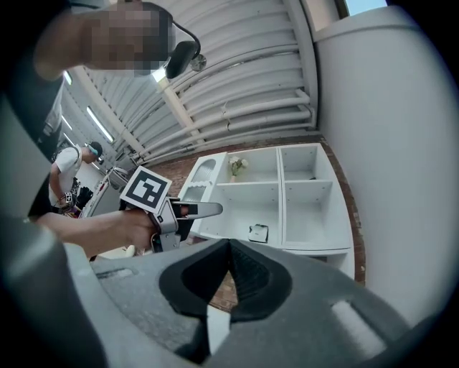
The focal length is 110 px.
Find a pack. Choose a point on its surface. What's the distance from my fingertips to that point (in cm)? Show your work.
Where the fingertips would meet: at (223, 233), depth: about 10.7 cm
Pack: at (258, 233), depth: about 44.3 cm
Forward = object depth - fingertip depth = 44.3 - 10.7 = 33.6 cm
Right of the fingertips: about 13.0 cm
Down from the fingertips: about 16.8 cm
Total distance = sqrt(forward^2 + right^2 + down^2) = sqrt(33.6^2 + 13.0^2 + 16.8^2) = 39.8 cm
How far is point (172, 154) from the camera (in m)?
2.140
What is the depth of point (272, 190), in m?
0.648
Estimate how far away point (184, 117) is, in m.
1.640
